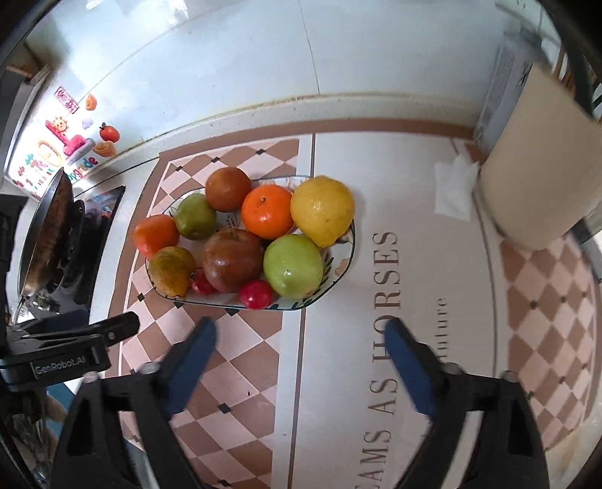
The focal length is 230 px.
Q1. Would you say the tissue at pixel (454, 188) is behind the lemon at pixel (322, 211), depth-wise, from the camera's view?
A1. Yes

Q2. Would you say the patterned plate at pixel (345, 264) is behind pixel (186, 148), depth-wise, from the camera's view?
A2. No

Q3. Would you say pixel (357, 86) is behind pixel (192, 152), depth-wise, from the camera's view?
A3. No

